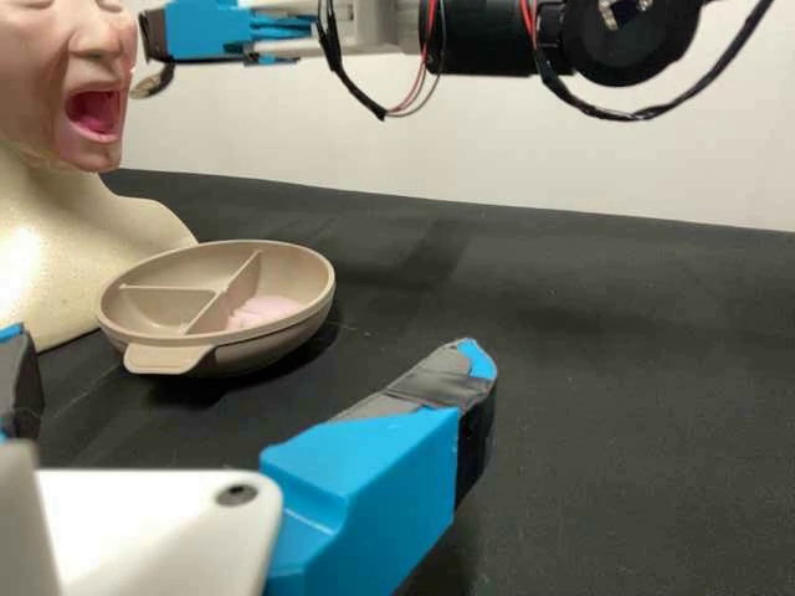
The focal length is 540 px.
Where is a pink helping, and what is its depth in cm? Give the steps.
Location: (263, 311)
Endpoints: (228, 319), (293, 300)
Size in the image = √((293 - 228)² + (319 - 300)²) = 68 px
Actual size ≈ 5.2 cm
Distance from the camera = focal length · actual size / size in the image = 540 · 5.2 / 68 = 41.3 cm
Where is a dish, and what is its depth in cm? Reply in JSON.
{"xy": [219, 298], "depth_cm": 36.9}
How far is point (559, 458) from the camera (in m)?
0.30
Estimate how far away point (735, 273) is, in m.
0.49
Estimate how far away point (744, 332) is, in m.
0.41
